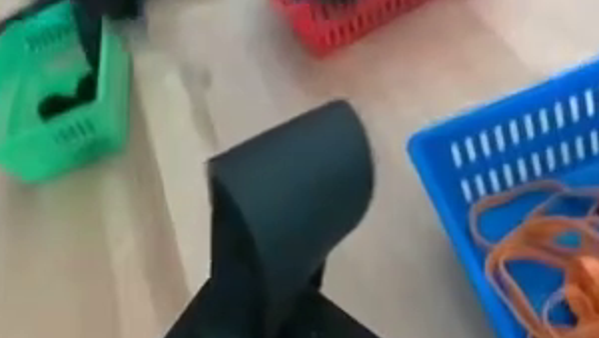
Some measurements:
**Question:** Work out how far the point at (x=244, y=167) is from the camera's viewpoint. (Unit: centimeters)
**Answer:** Maybe 8.2 cm.

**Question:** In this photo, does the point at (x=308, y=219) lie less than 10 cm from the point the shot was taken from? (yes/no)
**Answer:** Yes

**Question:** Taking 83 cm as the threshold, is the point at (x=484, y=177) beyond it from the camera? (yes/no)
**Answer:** No

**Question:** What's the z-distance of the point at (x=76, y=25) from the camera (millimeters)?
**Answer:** 529 mm.

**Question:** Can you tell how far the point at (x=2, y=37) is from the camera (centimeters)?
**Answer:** I'd estimate 53.3 cm.

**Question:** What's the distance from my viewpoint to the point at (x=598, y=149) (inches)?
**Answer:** Estimated at 13.5 in.

